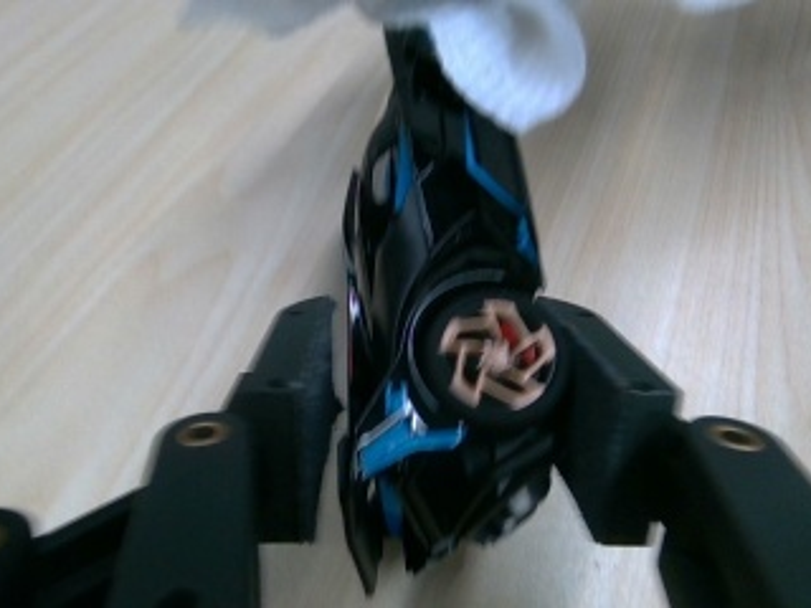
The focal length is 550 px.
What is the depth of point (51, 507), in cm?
13.6
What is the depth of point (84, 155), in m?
0.20
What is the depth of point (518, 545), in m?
0.13
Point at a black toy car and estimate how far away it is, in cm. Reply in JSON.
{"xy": [457, 366], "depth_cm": 7.8}
